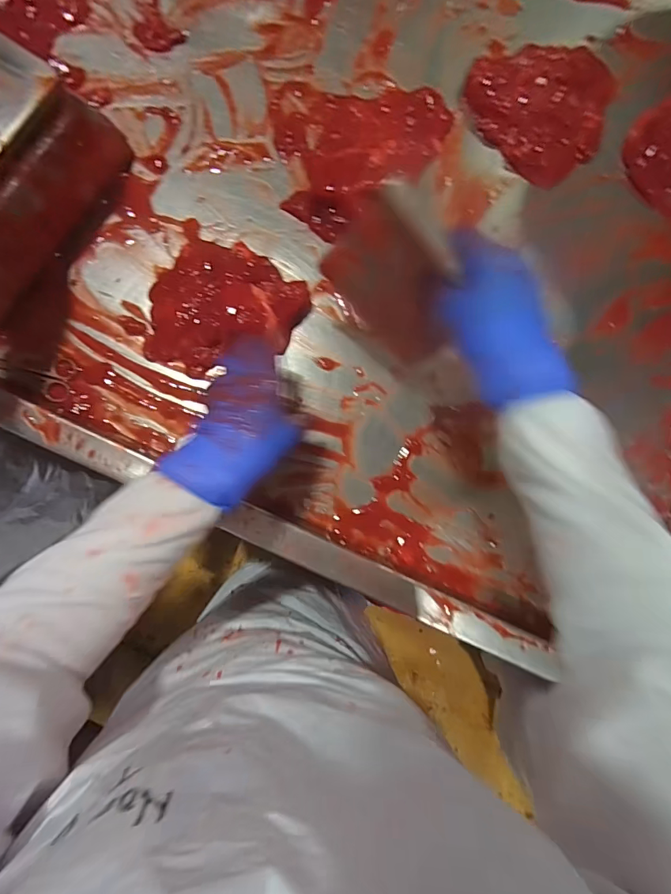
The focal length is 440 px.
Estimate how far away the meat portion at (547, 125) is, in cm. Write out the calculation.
Edges: (462, 92), (615, 92)
Real size ≈ 19.9 cm
Size in pixels = 615 - 462 = 153 px
Distance from the camera = focal length · real size / size in pixels = 440 · 19.9 / 153 = 57.2 cm
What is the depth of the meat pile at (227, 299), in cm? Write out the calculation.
Edges: (150, 306), (311, 306)
Real size ≈ 18.9 cm
Size in pixels = 311 - 150 = 161 px
Distance from the camera = focal length · real size / size in pixels = 440 · 18.9 / 161 = 51.7 cm
